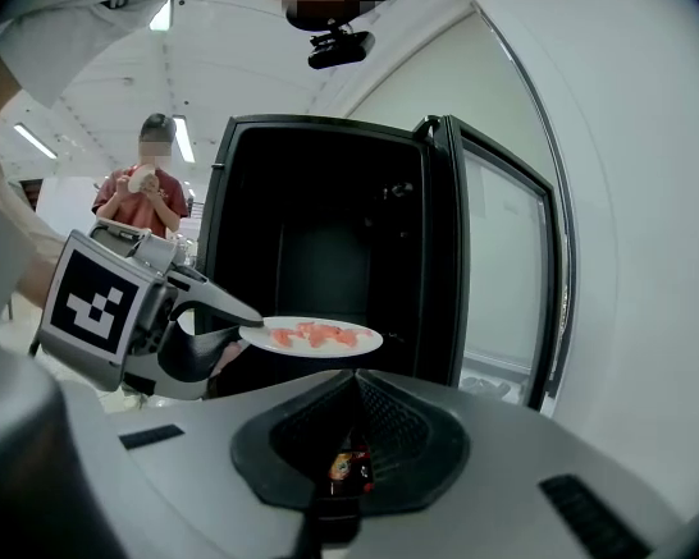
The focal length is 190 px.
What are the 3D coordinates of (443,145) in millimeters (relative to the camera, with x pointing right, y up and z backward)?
(149, 214, -252)

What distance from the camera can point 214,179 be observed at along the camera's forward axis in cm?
25.4

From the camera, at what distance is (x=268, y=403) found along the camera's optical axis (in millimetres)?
63

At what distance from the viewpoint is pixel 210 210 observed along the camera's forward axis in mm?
256

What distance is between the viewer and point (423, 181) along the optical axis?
0.28m

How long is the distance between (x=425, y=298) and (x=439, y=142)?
257 mm

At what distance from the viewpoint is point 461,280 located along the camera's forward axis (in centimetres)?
24.7

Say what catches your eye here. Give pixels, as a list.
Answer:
- plate [313, 334]
- fridge [323, 233]

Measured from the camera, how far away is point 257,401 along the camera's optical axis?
6.4cm

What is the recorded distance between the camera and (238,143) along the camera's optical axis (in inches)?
10.13

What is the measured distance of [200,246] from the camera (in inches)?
10.02

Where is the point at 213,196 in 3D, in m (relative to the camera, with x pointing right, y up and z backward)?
(-0.216, 0.131, -0.255)
